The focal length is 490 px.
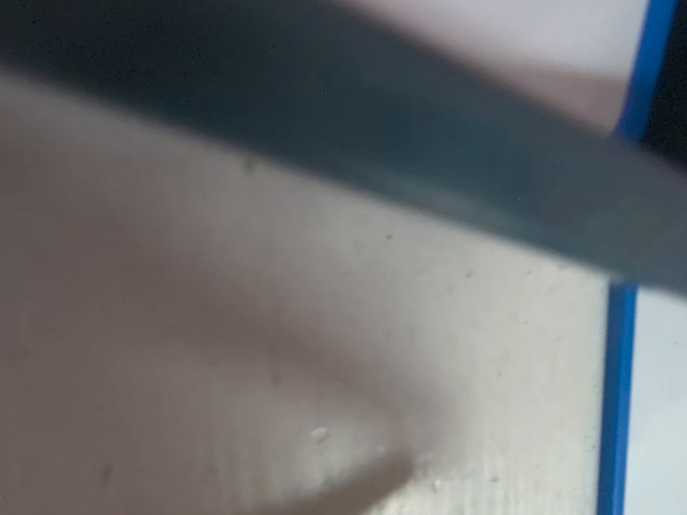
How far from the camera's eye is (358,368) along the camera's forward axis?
103mm

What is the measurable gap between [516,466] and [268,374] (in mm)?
71

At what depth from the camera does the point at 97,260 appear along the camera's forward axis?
3.34 inches

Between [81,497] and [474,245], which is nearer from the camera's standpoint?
[81,497]

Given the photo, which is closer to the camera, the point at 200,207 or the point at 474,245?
the point at 200,207

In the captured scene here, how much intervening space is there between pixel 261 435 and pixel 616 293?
10.0 centimetres

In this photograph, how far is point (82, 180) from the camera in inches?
3.31

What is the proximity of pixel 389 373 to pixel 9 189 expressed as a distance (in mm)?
76

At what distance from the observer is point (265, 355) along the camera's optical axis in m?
0.095

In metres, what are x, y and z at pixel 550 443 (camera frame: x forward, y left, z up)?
(0.124, -0.056, -0.047)

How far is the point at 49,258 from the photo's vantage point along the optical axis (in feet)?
0.269

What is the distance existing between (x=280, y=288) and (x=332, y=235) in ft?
0.048

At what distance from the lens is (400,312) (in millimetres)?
106

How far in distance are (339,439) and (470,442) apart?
0.035 meters

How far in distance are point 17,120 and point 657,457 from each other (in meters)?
0.176

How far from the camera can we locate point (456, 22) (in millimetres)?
107

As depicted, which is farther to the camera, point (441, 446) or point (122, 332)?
point (441, 446)

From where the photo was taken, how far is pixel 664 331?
0.137 meters

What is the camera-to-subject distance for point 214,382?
3.61 inches

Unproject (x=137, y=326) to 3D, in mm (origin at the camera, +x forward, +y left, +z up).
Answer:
(87, 36, -12)

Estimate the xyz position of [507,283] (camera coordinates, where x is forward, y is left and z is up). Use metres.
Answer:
(0.117, -0.040, -0.006)
